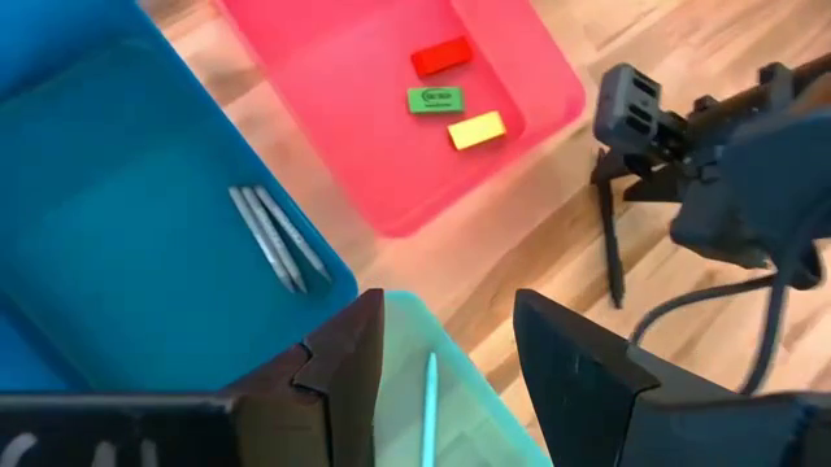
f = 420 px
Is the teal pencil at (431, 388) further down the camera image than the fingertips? Yes.
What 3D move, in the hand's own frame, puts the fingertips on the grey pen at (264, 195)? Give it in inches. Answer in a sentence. In the end effector's frame, the offset from the fingertips to the grey pen at (264, 195) is 4.9 inches left, 0.8 inches down and 8.0 inches forward.
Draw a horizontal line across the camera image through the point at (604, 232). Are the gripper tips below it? Yes.
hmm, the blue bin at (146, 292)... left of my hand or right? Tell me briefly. Hmm, left.
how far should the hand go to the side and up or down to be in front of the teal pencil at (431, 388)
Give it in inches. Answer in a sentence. Adjust 0.0 inches left and 6.6 inches down.
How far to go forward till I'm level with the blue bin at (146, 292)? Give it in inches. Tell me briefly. Roughly 6.4 inches.
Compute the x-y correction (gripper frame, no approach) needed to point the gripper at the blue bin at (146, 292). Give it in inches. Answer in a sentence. In the end effector's frame, pointing the fingers straight at the blue bin at (146, 292) calls for a shift of 7.9 inches left and 3.2 inches down.
